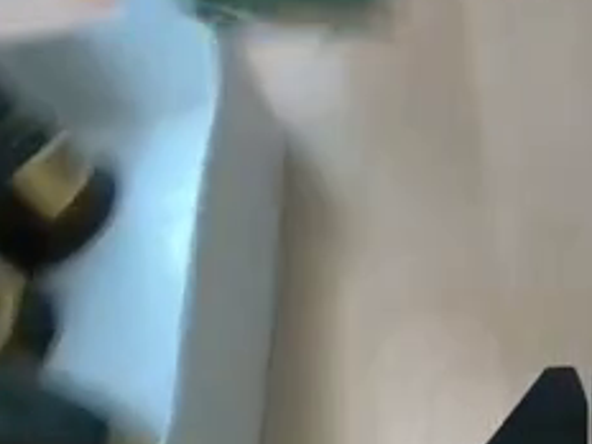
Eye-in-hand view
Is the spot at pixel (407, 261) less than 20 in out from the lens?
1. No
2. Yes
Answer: 2
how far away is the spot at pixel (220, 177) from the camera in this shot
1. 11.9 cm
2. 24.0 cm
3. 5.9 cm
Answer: 2
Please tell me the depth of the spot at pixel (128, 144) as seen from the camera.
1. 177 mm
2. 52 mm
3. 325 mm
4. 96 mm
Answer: 3
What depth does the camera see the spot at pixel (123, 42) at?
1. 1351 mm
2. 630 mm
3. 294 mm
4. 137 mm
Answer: 3
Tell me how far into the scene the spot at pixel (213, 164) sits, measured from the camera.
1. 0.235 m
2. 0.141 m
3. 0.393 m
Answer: 1
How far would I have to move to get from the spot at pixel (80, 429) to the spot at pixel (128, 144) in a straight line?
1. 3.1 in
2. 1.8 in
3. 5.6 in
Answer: 3
